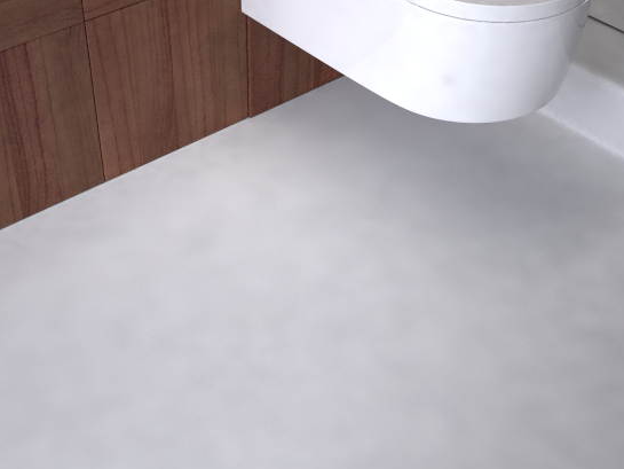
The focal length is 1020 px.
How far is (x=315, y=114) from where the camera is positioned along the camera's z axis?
1.93 meters

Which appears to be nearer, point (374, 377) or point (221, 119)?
point (374, 377)

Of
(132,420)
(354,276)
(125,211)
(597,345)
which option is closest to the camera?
(132,420)

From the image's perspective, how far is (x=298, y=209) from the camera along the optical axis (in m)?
1.71

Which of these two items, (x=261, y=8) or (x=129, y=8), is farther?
(x=261, y=8)

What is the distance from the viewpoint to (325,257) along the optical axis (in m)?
1.63

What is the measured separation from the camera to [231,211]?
1.71m

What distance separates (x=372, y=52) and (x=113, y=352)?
584 millimetres

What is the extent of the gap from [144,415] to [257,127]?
0.69m

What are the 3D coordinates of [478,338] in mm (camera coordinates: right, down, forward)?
(241, 151, 1502)

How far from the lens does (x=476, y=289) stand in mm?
1581

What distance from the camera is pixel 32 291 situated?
61.0 inches

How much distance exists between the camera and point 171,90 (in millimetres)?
1741

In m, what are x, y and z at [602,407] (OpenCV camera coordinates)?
(0.39, 0.23, 1.41)

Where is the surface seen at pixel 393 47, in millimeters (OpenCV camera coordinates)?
(119, -274, 1482)

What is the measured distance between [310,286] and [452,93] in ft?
1.20

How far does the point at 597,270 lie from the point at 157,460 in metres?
0.75

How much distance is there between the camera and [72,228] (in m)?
1.66

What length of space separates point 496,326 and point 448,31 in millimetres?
441

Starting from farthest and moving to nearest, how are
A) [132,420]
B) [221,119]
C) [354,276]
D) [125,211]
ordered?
[221,119], [125,211], [354,276], [132,420]

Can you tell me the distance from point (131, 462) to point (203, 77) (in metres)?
0.73

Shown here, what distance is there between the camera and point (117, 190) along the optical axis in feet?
5.71

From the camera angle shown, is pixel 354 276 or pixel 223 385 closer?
pixel 223 385
